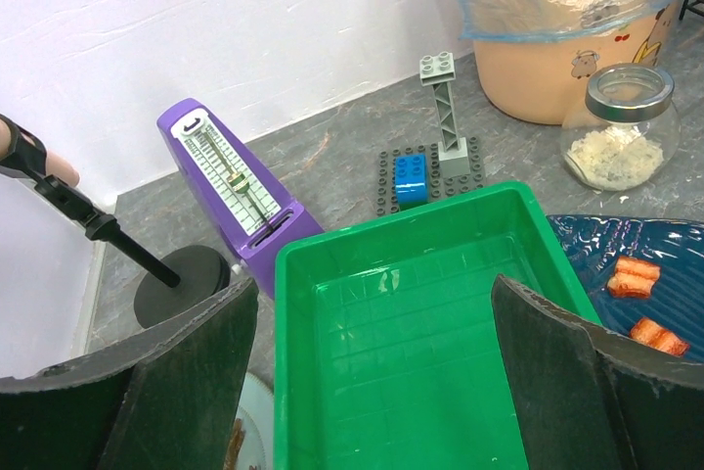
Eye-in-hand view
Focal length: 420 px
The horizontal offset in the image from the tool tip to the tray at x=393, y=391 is 0.013 metres to the right.
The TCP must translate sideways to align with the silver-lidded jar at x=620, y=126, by 0.213 metres to the right.
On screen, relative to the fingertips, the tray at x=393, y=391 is lower.
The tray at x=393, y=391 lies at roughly 0.359 metres from the camera.
